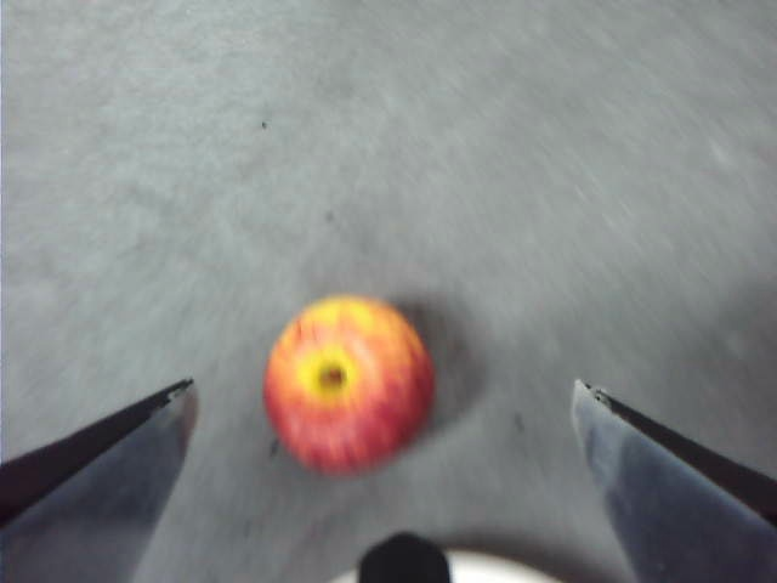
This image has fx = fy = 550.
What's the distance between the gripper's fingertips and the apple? 80 mm
